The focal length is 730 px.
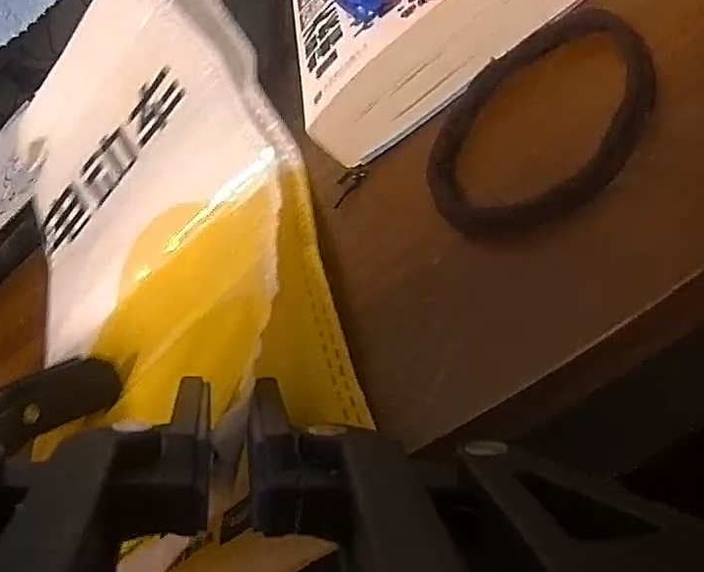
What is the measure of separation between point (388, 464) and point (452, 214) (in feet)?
0.344

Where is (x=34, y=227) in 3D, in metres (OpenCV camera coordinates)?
(-0.203, -0.036, 0.437)

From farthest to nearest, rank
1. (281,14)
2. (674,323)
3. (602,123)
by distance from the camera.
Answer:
(281,14)
(602,123)
(674,323)

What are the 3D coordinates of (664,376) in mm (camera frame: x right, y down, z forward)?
(67, 20, 146)

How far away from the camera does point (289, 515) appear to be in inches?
3.75

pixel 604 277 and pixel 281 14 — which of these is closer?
pixel 604 277

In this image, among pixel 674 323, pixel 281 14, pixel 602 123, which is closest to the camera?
pixel 674 323

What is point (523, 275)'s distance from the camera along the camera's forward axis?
0.162 m

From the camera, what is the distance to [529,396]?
5.73 inches

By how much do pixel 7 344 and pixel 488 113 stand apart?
0.997 ft

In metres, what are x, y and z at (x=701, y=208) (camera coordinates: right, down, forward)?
(0.072, -0.014, 0.136)

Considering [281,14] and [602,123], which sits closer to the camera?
[602,123]

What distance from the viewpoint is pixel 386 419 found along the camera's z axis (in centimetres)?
16.4

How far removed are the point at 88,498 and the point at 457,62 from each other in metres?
0.176

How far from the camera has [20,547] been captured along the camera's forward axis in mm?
63

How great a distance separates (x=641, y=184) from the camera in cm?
15.2

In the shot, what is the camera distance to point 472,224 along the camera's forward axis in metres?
0.179

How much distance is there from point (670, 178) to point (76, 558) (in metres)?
0.135

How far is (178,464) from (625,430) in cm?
10.5

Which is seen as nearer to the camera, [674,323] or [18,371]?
[674,323]

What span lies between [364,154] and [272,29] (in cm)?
13.8

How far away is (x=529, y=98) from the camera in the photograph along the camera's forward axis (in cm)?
19.5

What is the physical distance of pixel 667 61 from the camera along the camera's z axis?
0.165 m
